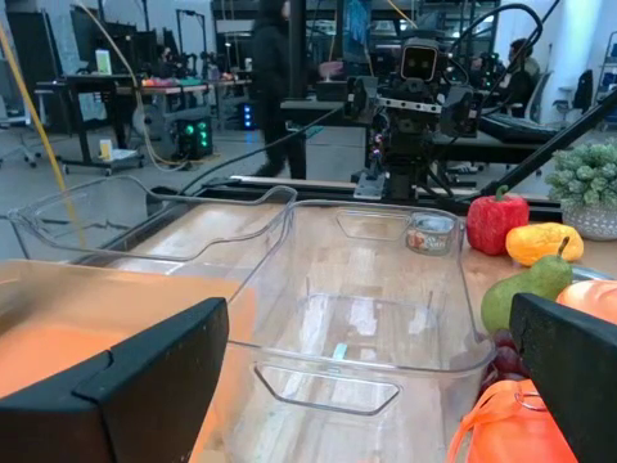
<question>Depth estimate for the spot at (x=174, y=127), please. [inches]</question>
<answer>169.4 inches</answer>
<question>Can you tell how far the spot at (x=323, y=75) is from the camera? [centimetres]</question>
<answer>116.3 centimetres</answer>
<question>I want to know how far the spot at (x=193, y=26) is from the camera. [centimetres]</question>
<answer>422.1 centimetres</answer>
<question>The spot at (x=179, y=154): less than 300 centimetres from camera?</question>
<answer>no</answer>
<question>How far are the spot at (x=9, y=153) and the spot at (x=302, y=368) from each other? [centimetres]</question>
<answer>484.9 centimetres</answer>
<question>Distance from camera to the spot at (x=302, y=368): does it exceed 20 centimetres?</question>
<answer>yes</answer>
